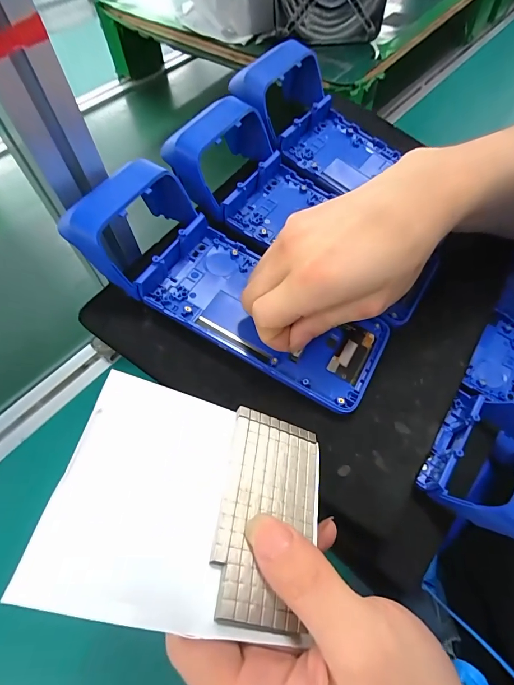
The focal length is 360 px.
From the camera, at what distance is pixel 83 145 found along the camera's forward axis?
0.241 m

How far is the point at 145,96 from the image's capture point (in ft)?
2.341

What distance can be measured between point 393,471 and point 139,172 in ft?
0.834

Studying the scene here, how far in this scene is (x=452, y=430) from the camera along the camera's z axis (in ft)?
0.810

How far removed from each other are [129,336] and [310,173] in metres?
0.208

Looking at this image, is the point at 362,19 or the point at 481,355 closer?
the point at 481,355

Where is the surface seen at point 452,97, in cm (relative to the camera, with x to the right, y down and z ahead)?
(37.2, -46.3, 68.1)

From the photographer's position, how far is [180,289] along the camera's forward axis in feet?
0.836

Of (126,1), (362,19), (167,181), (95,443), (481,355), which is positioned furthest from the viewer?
(126,1)

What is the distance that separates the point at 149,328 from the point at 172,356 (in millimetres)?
29

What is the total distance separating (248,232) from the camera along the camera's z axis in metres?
0.287

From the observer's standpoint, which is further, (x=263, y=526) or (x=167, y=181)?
(x=167, y=181)

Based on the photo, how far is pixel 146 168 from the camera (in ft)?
0.815

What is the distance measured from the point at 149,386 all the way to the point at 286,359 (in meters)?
0.096

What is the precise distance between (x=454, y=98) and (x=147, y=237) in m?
0.706

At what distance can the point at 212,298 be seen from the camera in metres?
0.259

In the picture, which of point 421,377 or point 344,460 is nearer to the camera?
point 344,460

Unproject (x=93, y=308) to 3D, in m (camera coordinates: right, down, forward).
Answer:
(-0.114, -0.023, 0.255)

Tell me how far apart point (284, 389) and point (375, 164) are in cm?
23.8

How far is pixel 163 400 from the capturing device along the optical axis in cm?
17.8

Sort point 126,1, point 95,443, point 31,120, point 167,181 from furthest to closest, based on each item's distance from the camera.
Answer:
point 126,1 > point 167,181 > point 31,120 > point 95,443

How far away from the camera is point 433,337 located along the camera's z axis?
26.5 cm

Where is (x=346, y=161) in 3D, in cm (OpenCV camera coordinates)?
(8.3, -16.7, 33.4)
